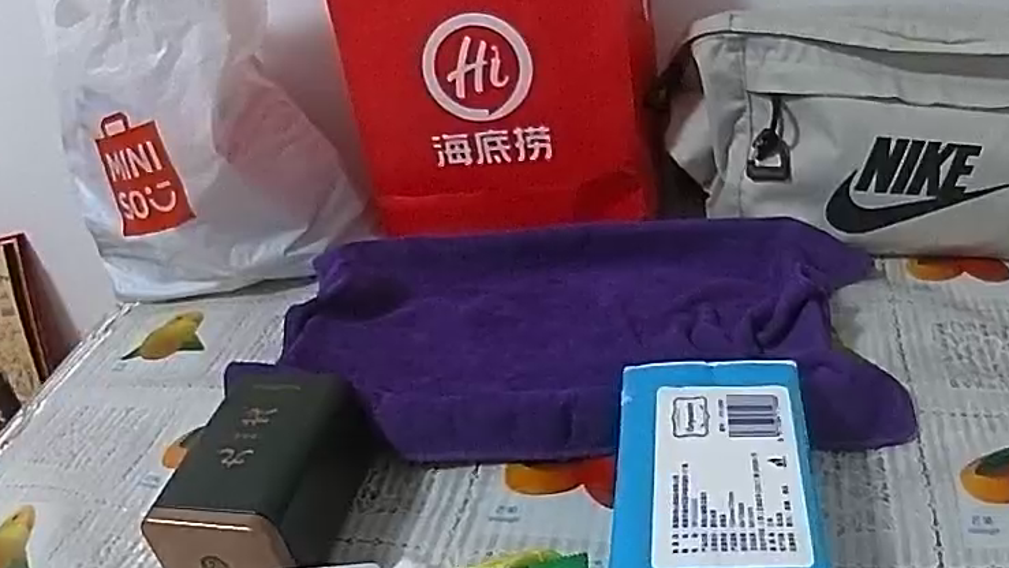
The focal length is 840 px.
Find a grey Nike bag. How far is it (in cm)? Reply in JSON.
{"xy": [889, 127], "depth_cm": 55.9}
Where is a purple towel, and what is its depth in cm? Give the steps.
Location: (488, 348)
Edges: (281, 352), (831, 332)
Span in the image = sqrt((831 - 281)^2 + (352 - 332)^2) = 550 px
True span ≈ 35.0 cm
Depth = focal length * true span / span in the image = 840 * 35.0 / 550 = 53.5 cm
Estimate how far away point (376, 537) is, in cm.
43.6
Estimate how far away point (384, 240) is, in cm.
62.9
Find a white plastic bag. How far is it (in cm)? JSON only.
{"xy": [206, 182], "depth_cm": 58.0}
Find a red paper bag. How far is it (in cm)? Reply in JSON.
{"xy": [494, 34], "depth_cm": 57.1}
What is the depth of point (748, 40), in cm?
56.9
